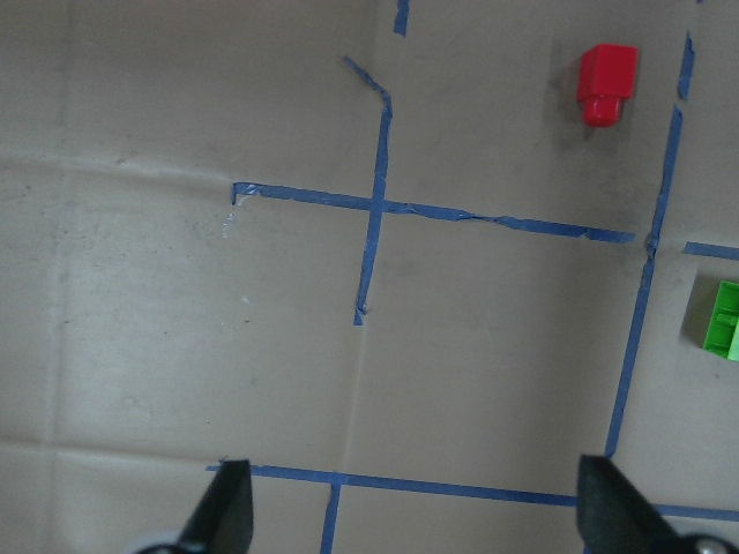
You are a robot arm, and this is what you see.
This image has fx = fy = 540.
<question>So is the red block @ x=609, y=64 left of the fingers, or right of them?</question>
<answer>Right.</answer>
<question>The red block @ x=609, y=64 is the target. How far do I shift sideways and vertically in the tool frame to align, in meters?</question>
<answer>Right by 0.166 meters / up by 0.190 meters.</answer>
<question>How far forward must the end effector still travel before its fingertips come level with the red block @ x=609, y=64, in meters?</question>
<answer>Around 0.266 meters.</answer>
